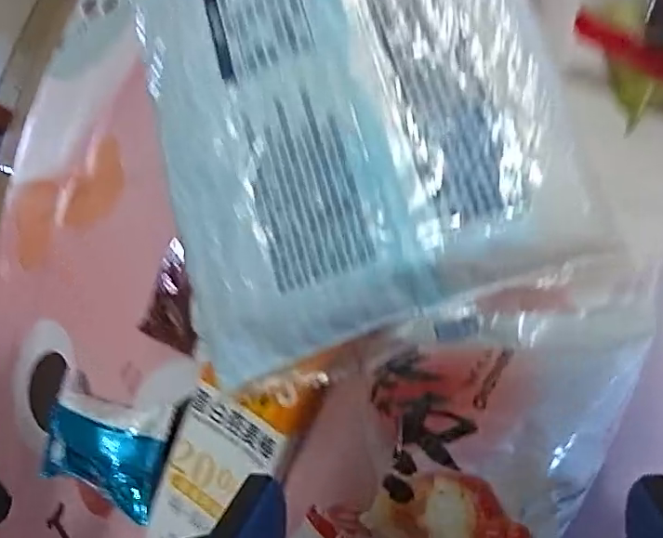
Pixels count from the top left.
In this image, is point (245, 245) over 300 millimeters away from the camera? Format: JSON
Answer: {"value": false}
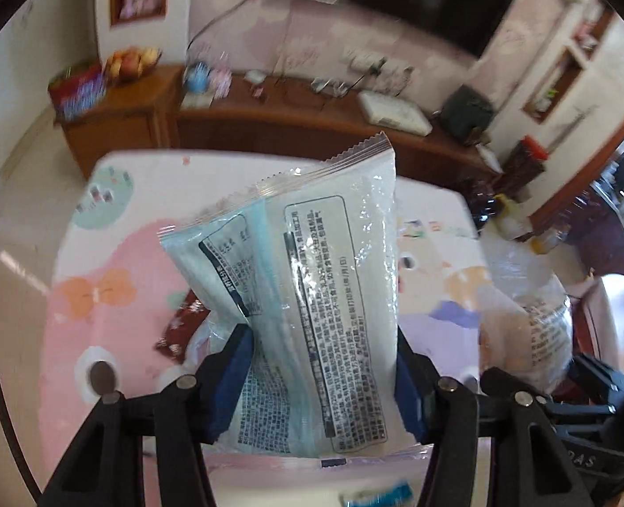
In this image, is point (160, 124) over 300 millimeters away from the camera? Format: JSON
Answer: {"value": true}
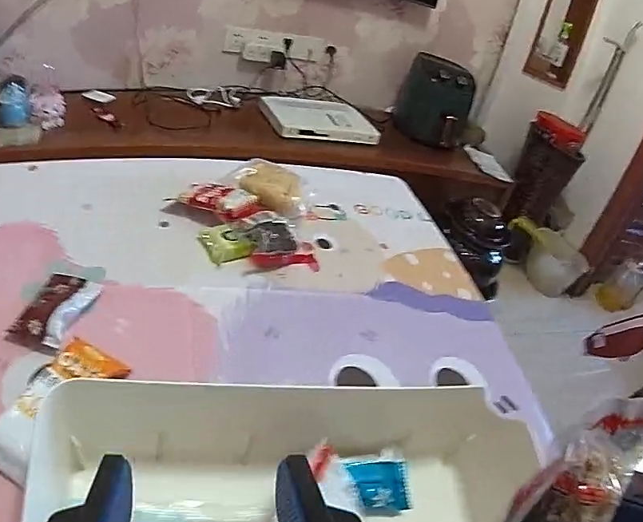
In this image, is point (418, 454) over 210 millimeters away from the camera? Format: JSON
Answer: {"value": true}
